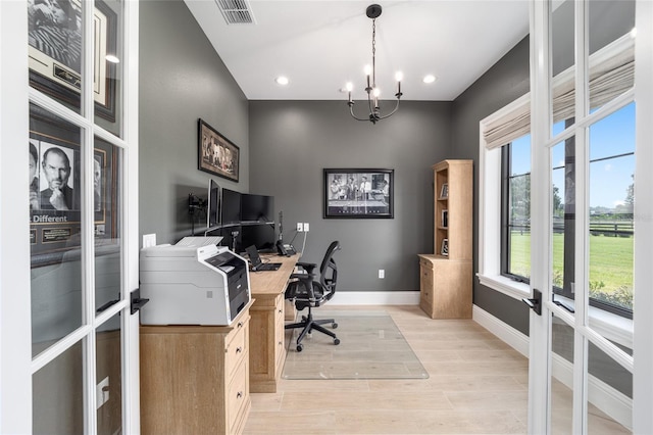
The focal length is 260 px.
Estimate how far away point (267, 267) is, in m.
2.59
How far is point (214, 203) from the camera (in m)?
2.03
